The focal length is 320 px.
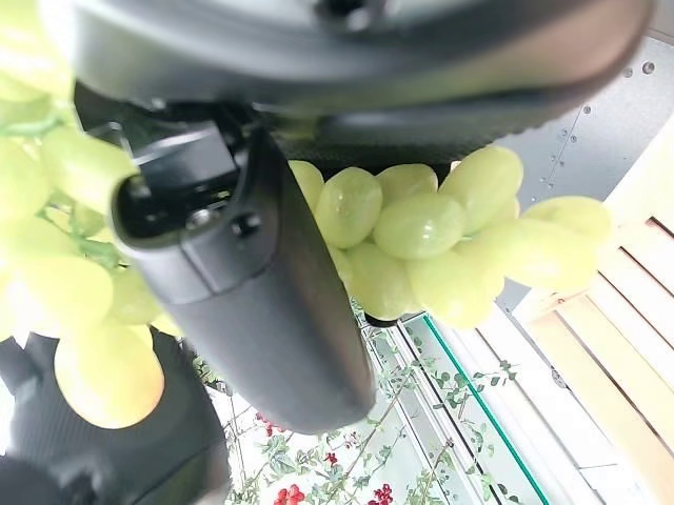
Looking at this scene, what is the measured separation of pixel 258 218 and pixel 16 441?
6.85 inches

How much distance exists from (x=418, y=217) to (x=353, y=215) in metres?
0.019

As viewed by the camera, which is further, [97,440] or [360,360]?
[97,440]

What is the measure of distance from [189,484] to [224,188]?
16.2 centimetres

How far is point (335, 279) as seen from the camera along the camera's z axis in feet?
0.225

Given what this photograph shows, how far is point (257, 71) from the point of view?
43 mm

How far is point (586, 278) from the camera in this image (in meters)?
0.087

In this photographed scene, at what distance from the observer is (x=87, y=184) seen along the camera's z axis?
78 millimetres

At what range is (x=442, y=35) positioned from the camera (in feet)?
0.132

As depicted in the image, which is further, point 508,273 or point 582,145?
point 582,145

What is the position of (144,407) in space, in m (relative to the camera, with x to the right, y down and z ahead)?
(-0.058, 0.045, 0.095)

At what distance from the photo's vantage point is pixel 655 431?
1.357 feet

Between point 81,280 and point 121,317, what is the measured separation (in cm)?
1.5

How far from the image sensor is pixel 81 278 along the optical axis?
3.31 inches

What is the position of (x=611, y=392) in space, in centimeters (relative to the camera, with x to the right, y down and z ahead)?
(39.1, 19.0, 44.2)

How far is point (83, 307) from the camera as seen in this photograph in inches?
3.29

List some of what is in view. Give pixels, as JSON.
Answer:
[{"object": "grapes", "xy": [421, 227]}]

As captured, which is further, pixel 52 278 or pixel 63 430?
pixel 63 430
